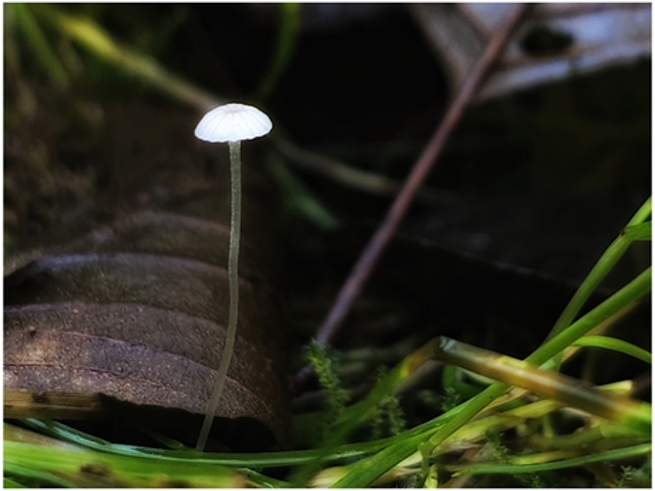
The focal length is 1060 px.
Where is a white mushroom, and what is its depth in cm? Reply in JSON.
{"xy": [229, 133], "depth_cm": 10.2}
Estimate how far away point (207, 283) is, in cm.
12.5
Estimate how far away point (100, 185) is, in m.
0.158
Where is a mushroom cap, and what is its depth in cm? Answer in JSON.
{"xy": [232, 124], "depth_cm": 10.3}
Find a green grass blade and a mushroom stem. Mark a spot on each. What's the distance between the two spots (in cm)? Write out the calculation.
Green grass blade: pixel (615, 346), depth ≈ 11.0 cm
Mushroom stem: pixel (232, 295), depth ≈ 10.6 cm
Difference in the image plane ≈ 4.0 cm
Depth difference = 11.0 - 10.6 = 0.4 cm
Straight-line distance = sqrt(difference in the image plane^2 + depth difference^2) = sqrt(4.0^2 + 0.4^2) = 4.0 cm
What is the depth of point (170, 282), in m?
0.123
